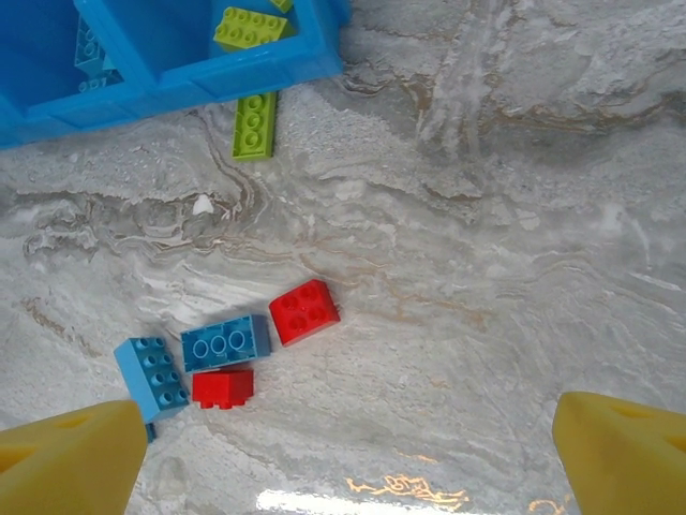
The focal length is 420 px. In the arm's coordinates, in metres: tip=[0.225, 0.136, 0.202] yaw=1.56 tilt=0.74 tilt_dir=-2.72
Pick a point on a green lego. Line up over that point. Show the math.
Green lego: at (255, 112)
Spot straight below the gripper: (456, 372)
Gap right in the picture ≈ -0.143 m
Gap up in the picture ≈ 0.207 m
Picture right, in the arm's axes = (cos(yaw), sin(yaw)) = (cos(1.56), sin(1.56)) = (0.011, 1.000)
Picture up, in the arm's axes = (-sin(yaw), cos(yaw)) = (-1.000, 0.011)
Move = gap right × picture right + gap up × picture up = -0.143 × (0.011, 1.000) + 0.207 × (-1.000, 0.011) = (-0.209, -0.141) m
Target = tip + move = (0.225, 0.136) + (-0.209, -0.141) = (0.016, -0.005) m
Distance to move = √((-0.209)² + (-0.141)²) = 0.252 m
Lined up already (within 0.02 m)? 0.252 ≥ 0.02, so no
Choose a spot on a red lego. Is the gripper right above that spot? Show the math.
Red lego: at (303, 311)
Spot straight below the gripper: (456, 372)
Gap right in the picture ≈ -0.098 m
Gap up in the picture ≈ 0.042 m
Picture right, in the arm's axes = (cos(yaw), sin(yaw)) = (cos(1.56), sin(1.56)) = (0.011, 1.000)
Picture up, in the arm's axes = (-sin(yaw), cos(yaw)) = (-1.000, 0.011)
Move = gap right × picture right + gap up × picture up = -0.098 × (0.011, 1.000) + 0.042 × (-1.000, 0.011) = (-0.043, -0.098) m
Target = tip + move = (0.225, 0.136) + (-0.043, -0.098) = (0.182, 0.038) m
Distance to move = √((-0.043)² + (-0.098)²) = 0.107 m
Lined up (within 0.02 m)? 0.107 ≥ 0.02, so no
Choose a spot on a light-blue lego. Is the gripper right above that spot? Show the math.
Light-blue lego: at (239, 340)
Spot straight below the gripper: (456, 372)
Gap right in the picture ≈ -0.152 m
Gap up in the picture ≈ 0.024 m
Picture right, in the arm's axes = (cos(yaw), sin(yaw)) = (cos(1.56), sin(1.56)) = (0.011, 1.000)
Picture up, in the arm's axes = (-sin(yaw), cos(yaw)) = (-1.000, 0.011)
Move = gap right × picture right + gap up × picture up = -0.152 × (0.011, 1.000) + 0.024 × (-1.000, 0.011) = (-0.026, -0.152) m
Target = tip + move = (0.225, 0.136) + (-0.026, -0.152) = (0.199, -0.016) m
Distance to move = √((-0.026)² + (-0.152)²) = 0.154 m
Lined up (within 0.02 m)? 0.154 ≥ 0.02, so no
